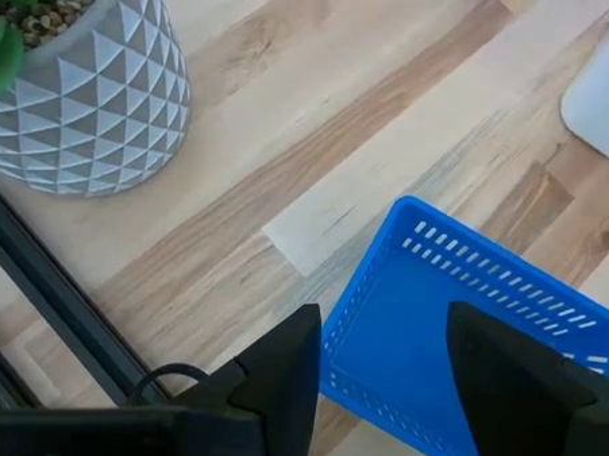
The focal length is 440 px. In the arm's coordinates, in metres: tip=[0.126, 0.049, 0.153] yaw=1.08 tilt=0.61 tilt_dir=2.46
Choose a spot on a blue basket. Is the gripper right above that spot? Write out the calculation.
Blue basket: pixel (434, 265)
Going straight down, the gripper lands at: (325, 345)
Offset right in the image: about 0.071 m
Offset up in the image: about 0.050 m
Image right, in the arm's axes = (cos(yaw), sin(yaw)) = (cos(1.08), sin(1.08)) = (0.471, 0.882)
Image up, in the arm's axes = (-sin(yaw), cos(yaw)) = (-0.882, 0.471)
Move = offset right * image right + offset up * image up = 0.071 * (0.471, 0.882) + 0.050 * (-0.882, 0.471) = (-0.011, 0.086) m
Goal = tip + move = (0.126, 0.049) + (-0.011, 0.086) = (0.115, 0.135) m
Distance to move = sqrt((-0.011)^2 + 0.086^2) = 0.087 m
Lined up (within 0.02 m)? 0.087 >= 0.02, so no
